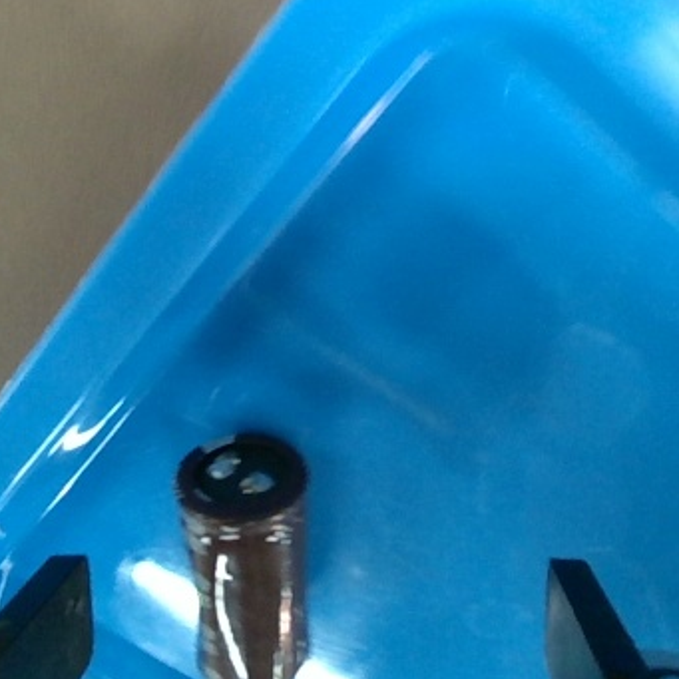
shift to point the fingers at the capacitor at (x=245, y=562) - 15 millimeters left and 9 millimeters up.
